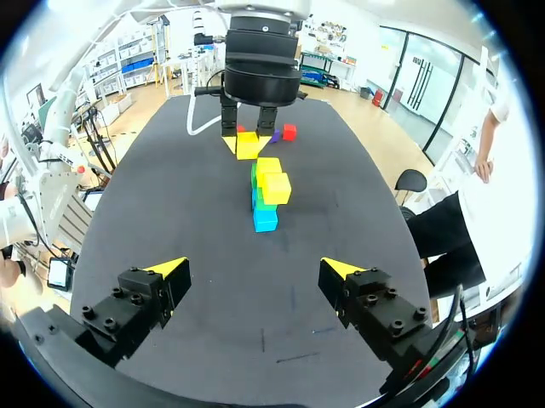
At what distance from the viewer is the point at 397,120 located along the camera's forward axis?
2824 millimetres

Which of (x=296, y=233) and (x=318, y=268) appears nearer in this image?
(x=318, y=268)

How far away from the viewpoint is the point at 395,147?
2038 mm

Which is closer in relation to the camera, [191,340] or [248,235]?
[191,340]

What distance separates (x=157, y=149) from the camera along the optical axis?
385 mm

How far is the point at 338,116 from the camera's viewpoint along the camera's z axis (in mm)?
580

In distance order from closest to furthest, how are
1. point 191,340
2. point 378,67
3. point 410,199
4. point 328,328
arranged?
1. point 191,340
2. point 328,328
3. point 410,199
4. point 378,67

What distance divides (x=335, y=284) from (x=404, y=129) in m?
4.091

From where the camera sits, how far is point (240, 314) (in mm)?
195

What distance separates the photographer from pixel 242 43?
0.397 ft

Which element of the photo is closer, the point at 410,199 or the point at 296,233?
the point at 296,233

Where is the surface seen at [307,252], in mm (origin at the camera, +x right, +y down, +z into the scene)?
(71, 83, 258)

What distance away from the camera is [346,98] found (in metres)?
3.014

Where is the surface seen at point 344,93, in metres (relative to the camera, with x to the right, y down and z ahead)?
(1.884, -2.377, 3.250)

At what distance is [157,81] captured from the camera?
281.4cm

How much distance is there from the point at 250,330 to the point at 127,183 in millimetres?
364

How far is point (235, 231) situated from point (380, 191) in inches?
13.16

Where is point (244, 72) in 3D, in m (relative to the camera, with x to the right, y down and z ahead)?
(-0.012, -0.095, 0.112)

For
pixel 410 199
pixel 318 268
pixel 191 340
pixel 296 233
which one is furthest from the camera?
pixel 410 199

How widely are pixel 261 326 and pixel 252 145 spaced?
24.9 cm

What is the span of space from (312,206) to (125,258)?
1.095 feet

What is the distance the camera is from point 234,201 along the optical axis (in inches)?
12.07

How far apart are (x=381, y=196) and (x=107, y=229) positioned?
0.570 meters
